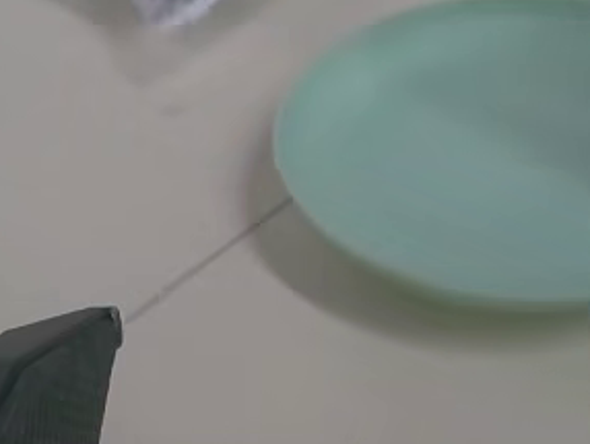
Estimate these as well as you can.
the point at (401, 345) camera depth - 0.270m
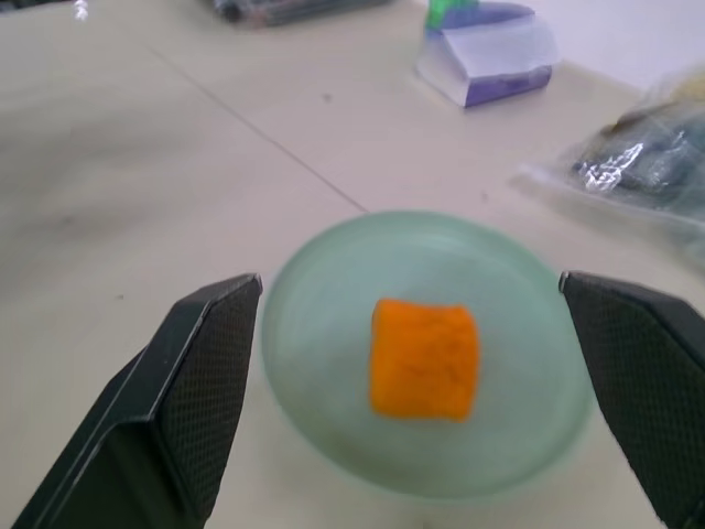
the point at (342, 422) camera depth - 0.228m
